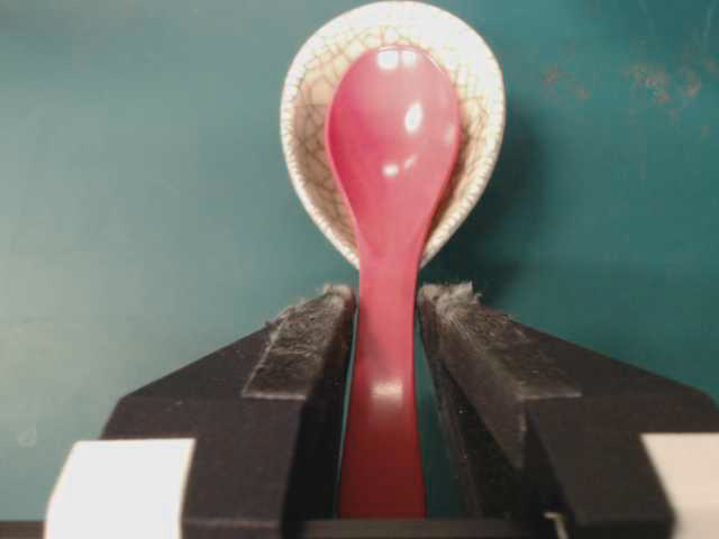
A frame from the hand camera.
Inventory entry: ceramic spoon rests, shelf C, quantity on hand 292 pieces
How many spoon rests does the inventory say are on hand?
292 pieces
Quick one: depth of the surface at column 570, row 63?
about 0.24 metres
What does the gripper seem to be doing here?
It seems to be picking up or placing a spoon at a small dish.
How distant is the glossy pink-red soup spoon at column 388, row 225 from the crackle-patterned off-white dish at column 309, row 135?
about 0.04 metres
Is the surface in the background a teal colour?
Yes, dark teal.
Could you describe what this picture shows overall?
A glossy pink-red spoon lies with its head over a small off-white dish that has a crackled pattern. Two dark gripper fingers with worn, fuzzy-looking tips sit on either side of the handle. Everything is set against a dark teal surface with a few scuffed, brownish spots in the upper right.
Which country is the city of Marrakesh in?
Marrakesh is in Morocco.
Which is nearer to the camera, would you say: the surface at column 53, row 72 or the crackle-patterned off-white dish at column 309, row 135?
the crackle-patterned off-white dish at column 309, row 135
